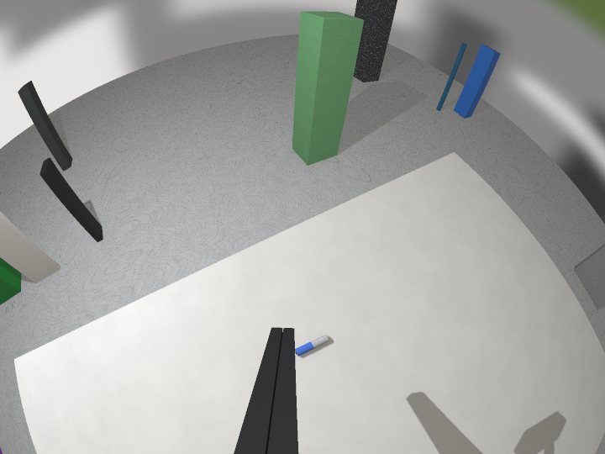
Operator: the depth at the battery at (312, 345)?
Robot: ~11.6 inches
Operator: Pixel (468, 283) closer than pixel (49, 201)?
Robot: Yes
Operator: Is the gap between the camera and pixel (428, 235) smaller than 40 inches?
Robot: Yes
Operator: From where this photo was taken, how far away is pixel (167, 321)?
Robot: ~12.0 inches
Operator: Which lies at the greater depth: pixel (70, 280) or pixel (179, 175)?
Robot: Pixel (179, 175)
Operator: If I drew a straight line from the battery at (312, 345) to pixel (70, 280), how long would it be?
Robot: ~68.7 inches
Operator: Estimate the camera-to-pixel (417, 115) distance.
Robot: ~95.0 inches
